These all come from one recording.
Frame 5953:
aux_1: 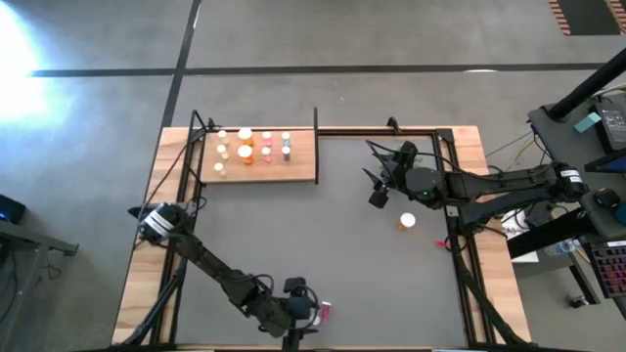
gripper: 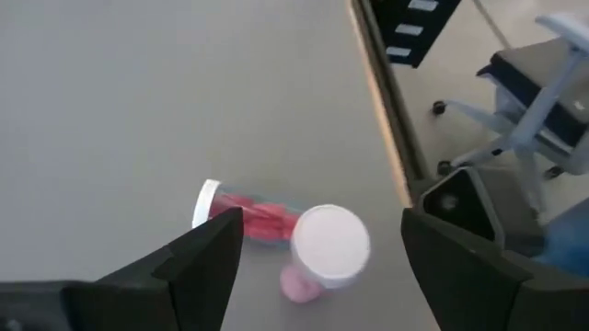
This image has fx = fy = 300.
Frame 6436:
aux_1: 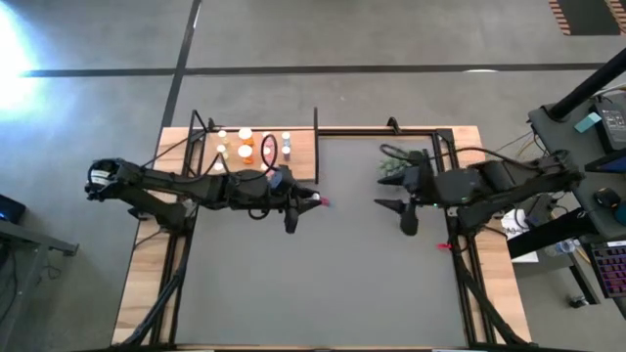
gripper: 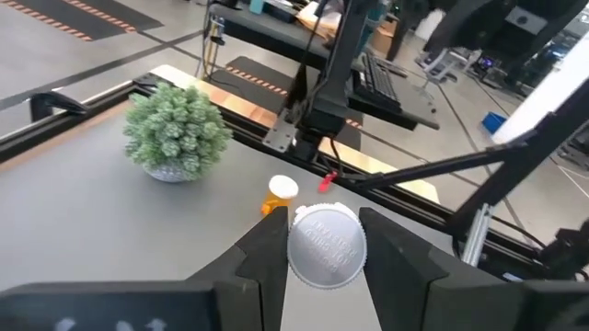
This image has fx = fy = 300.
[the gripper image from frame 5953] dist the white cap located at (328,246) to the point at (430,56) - 1908 millimeters
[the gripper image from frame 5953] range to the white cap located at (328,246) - 99 millimeters
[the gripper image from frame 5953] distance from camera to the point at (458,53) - 1791 millimeters
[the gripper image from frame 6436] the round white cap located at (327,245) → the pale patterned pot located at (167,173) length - 388 millimeters
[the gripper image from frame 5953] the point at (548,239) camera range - 129 millimeters
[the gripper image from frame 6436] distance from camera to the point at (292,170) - 592 millimeters
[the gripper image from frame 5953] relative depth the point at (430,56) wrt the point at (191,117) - 1525 millimeters
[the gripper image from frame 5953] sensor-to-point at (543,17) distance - 830 millimeters
